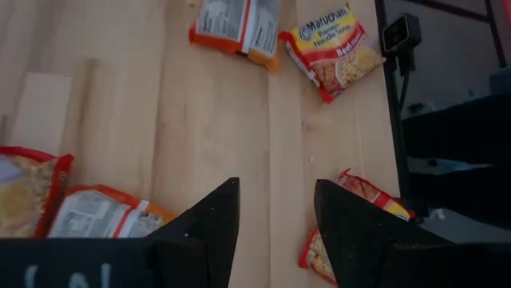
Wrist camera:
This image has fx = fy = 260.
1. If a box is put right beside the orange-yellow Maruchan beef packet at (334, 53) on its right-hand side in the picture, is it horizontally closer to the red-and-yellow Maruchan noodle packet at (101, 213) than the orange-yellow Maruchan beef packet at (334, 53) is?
no
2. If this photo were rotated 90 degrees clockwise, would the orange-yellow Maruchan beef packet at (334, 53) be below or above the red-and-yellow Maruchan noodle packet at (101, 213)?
below
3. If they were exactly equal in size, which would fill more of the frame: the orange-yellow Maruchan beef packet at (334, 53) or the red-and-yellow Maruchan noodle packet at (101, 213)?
the red-and-yellow Maruchan noodle packet
